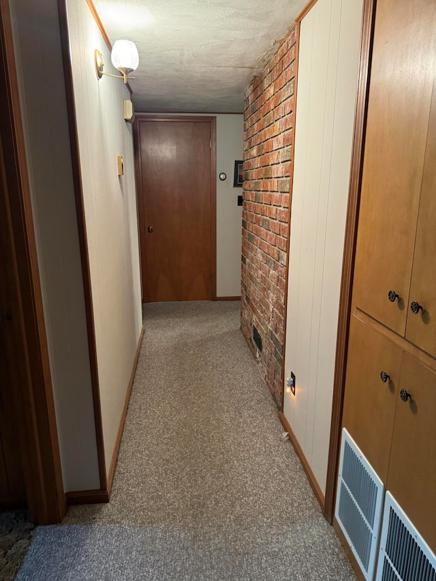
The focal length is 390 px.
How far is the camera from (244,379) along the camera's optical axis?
9.69ft

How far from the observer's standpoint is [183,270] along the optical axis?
4.88 m

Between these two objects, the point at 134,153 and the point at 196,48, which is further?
the point at 134,153

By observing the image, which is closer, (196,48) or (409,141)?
(409,141)

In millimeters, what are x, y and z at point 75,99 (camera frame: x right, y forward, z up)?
(-523, 1420, 703)

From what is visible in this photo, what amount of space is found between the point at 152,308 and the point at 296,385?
286 centimetres

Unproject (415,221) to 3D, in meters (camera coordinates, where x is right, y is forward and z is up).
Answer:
(0.52, 1.01, 0.18)

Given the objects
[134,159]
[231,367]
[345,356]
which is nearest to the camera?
[345,356]

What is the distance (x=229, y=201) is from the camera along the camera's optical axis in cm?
473

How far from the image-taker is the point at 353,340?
1.40 metres

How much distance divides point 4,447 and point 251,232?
93.2 inches

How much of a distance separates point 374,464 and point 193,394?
1.62m

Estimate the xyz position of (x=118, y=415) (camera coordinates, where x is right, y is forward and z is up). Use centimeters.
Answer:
(-58, 225, -73)

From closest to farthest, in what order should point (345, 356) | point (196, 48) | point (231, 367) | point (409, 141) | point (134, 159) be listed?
point (409, 141), point (345, 356), point (196, 48), point (231, 367), point (134, 159)

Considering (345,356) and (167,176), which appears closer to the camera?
(345,356)

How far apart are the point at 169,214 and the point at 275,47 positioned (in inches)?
102

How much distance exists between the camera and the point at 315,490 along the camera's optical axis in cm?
178

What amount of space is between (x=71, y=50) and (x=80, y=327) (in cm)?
103

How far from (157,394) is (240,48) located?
90.5 inches

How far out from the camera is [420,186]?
38.9 inches

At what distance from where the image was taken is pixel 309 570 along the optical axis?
4.70 ft

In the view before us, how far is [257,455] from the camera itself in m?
2.09

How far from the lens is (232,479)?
191cm
